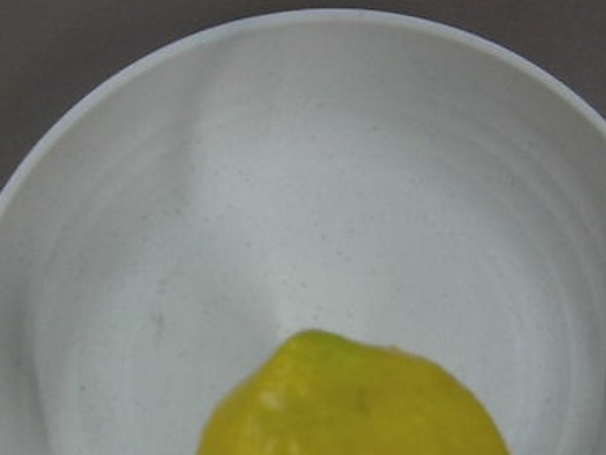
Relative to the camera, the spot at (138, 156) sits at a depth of 0.200 m.
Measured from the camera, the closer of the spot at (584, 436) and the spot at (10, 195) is the spot at (10, 195).
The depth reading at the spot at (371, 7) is 0.212 m.
